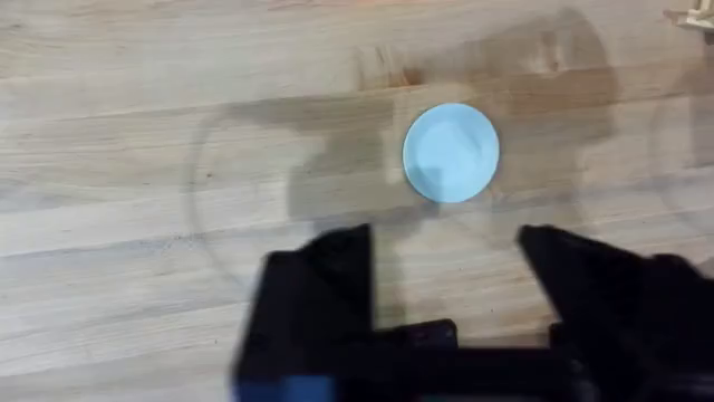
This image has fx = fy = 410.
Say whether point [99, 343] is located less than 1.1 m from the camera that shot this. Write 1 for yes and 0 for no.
1
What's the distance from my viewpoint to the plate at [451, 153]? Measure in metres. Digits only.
0.475
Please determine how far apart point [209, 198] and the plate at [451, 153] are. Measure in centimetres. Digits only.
28.3
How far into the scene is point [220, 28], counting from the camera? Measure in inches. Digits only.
17.0
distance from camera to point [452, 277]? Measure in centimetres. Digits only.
50.6
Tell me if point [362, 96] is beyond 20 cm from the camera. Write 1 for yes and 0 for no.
1
